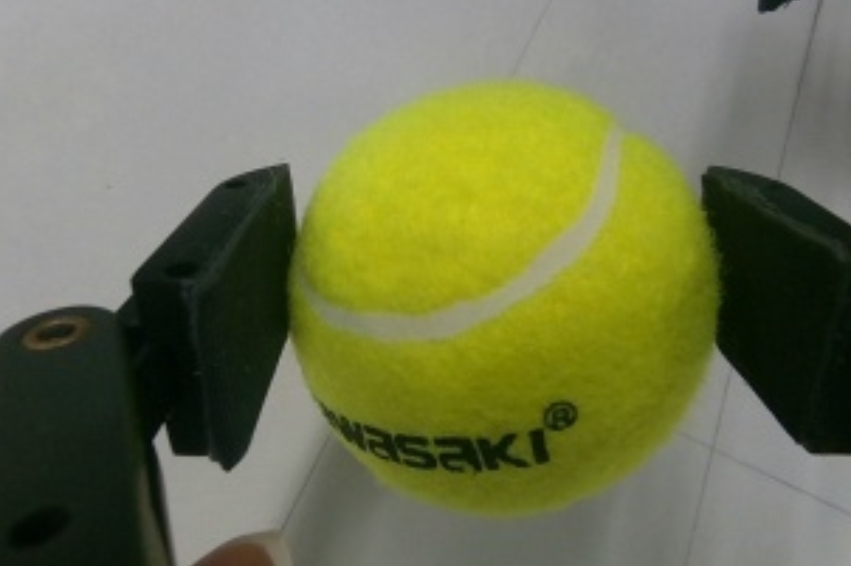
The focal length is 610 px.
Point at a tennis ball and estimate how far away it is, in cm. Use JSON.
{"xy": [502, 268], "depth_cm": 6.4}
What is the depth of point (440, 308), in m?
0.065
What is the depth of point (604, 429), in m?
0.069
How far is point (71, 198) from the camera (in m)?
0.159
